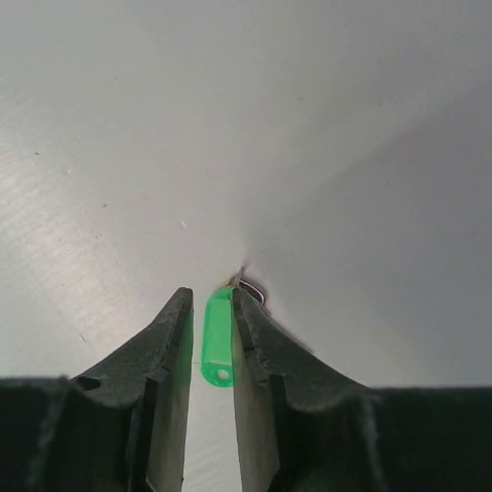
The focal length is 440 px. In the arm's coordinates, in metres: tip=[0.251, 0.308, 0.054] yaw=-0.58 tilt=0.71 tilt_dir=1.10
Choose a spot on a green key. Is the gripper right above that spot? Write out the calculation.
Green key: at (216, 343)
Where the gripper would land: (221, 263)
Error right in the image: about -0.001 m
Error up in the image: about -0.038 m
Image right, in the arm's axes = (cos(yaw), sin(yaw)) = (cos(-0.58), sin(-0.58)) = (0.836, -0.548)
Image up, in the arm's axes = (-sin(yaw), cos(yaw)) = (0.548, 0.836)
Move = error right * image right + error up * image up = -0.001 * (0.836, -0.548) + (-0.038) * (0.548, 0.836) = (-0.022, -0.031) m
Target = tip + move = (0.251, 0.308) + (-0.022, -0.031) = (0.229, 0.277) m
Distance to move = sqrt((-0.022)^2 + (-0.031)^2) = 0.038 m
Lined up (within 0.02 m)? 0.038 >= 0.02, so no
